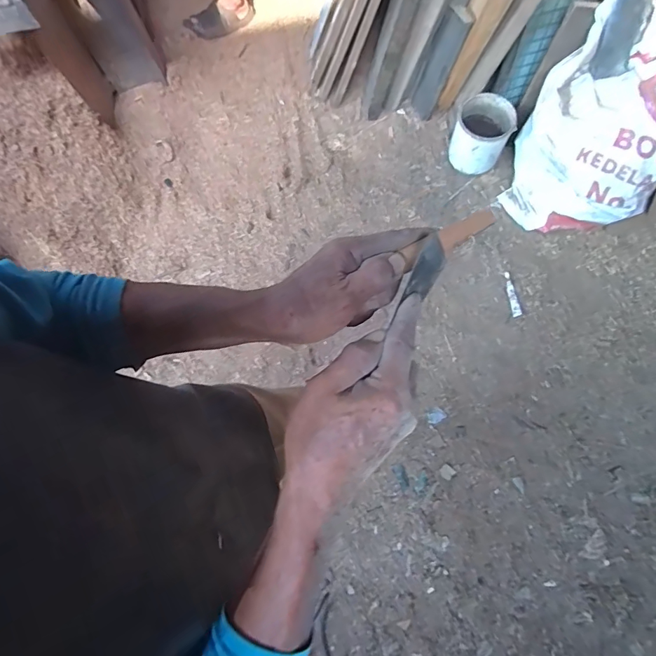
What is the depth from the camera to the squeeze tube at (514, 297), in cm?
142.7
